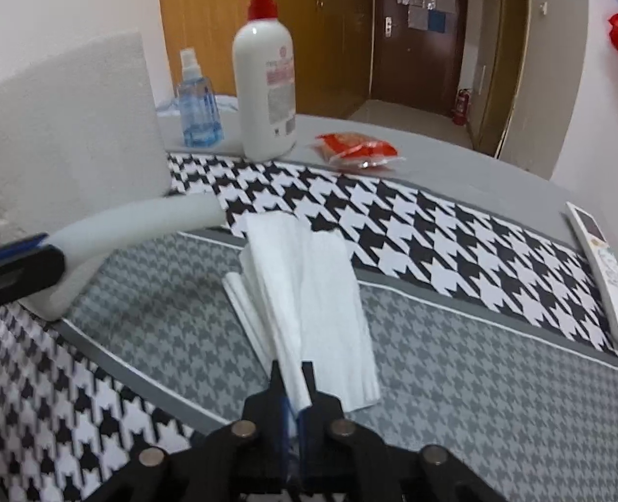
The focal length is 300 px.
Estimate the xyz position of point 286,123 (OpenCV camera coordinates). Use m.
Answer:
(-0.021, -0.132, 0.287)

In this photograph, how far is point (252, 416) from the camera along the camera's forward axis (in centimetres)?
8.0

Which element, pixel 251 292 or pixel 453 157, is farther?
pixel 453 157

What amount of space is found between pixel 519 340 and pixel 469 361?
44 millimetres

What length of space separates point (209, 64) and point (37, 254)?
1.530 metres

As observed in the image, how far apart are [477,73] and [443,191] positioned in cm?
334.0

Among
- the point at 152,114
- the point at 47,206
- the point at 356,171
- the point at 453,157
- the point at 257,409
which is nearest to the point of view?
the point at 257,409

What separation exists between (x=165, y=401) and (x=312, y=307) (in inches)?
3.41

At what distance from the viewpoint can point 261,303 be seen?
146mm

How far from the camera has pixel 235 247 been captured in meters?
0.201

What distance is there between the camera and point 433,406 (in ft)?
0.392

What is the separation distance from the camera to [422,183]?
0.268 m

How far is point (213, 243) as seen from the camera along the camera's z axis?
20.3cm

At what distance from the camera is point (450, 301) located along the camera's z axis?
0.167m

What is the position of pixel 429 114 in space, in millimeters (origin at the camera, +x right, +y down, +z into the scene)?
(1416, -1651, 3075)

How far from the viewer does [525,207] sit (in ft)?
0.842

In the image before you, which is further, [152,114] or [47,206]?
[152,114]
